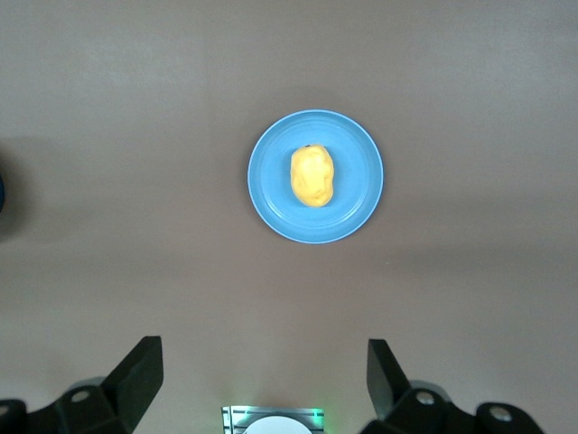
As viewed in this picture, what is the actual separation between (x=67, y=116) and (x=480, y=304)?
28.66 inches

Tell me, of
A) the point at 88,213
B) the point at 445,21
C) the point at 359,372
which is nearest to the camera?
the point at 445,21

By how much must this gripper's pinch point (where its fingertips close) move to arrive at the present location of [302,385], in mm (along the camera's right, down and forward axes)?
(32, 247, 475)

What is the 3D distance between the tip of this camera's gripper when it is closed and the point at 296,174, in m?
0.351

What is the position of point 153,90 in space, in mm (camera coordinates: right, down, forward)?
(-204, -189, 516)

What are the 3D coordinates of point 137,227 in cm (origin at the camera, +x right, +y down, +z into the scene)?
(-25.4, 1.5, 57.5)

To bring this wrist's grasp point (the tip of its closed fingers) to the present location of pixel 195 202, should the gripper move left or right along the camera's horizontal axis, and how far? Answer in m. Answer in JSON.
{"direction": "left", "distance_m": 0.142}

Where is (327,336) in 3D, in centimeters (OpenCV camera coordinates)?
(6.3, 20.7, 61.0)

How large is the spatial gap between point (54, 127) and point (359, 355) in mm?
627

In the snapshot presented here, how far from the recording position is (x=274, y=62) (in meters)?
0.497

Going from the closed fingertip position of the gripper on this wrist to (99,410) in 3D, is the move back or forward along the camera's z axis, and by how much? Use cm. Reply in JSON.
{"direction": "back", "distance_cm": 6.4}

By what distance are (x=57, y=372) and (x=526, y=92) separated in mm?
929

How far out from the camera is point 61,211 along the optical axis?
0.574 metres

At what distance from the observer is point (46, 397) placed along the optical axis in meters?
0.680

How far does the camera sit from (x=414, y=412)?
9.9 cm

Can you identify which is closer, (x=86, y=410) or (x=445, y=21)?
(x=86, y=410)

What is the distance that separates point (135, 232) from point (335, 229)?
328 millimetres

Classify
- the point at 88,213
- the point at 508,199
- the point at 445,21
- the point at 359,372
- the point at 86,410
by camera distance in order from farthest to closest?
the point at 359,372 > the point at 88,213 > the point at 508,199 > the point at 445,21 > the point at 86,410

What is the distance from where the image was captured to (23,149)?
550mm

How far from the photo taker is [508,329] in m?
0.589

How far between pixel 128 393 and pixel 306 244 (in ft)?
1.497

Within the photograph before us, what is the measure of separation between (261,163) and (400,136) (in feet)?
0.689

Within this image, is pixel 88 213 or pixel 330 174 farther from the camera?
pixel 88 213

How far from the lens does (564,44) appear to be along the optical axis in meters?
0.471

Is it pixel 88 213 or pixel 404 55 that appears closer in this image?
pixel 404 55

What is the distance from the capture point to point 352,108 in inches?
20.02

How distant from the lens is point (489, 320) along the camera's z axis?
1.925ft
